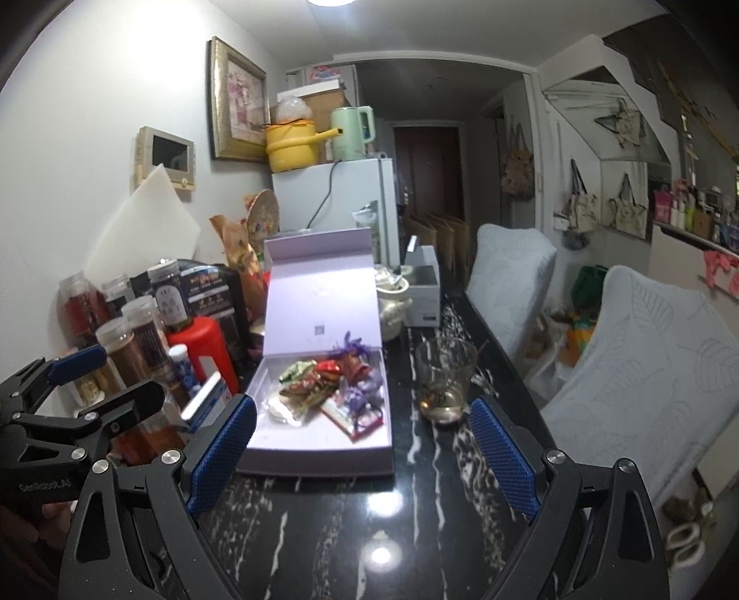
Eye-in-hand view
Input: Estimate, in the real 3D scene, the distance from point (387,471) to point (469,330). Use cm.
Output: 42.6cm or so.
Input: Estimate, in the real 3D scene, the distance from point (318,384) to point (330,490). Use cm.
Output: 17.6cm or so.
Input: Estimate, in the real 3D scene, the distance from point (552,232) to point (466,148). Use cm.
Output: 235.4cm or so.
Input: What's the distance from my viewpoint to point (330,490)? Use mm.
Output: Somewhere near 313mm.
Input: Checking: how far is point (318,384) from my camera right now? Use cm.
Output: Roughly 44.6cm.
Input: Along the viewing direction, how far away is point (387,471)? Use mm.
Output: I'd say 329mm.
